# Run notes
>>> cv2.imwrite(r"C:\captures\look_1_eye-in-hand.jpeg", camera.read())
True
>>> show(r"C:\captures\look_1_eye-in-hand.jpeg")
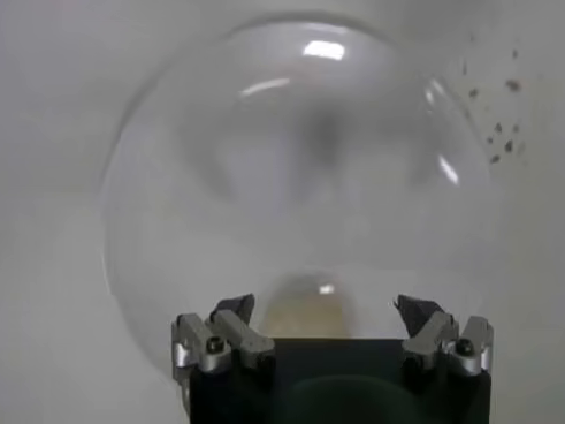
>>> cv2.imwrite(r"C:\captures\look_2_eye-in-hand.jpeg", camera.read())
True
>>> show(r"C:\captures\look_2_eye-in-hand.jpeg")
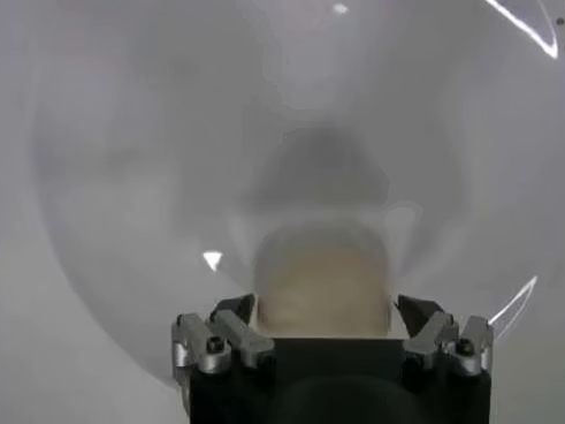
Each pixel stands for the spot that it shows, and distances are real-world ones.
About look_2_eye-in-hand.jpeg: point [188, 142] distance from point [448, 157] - 16.3 cm
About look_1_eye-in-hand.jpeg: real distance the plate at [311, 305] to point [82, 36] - 27.0 cm
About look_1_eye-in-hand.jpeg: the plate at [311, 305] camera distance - 31.0 cm
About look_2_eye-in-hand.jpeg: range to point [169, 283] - 23.8 cm
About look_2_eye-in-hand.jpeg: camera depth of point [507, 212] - 23.9 cm
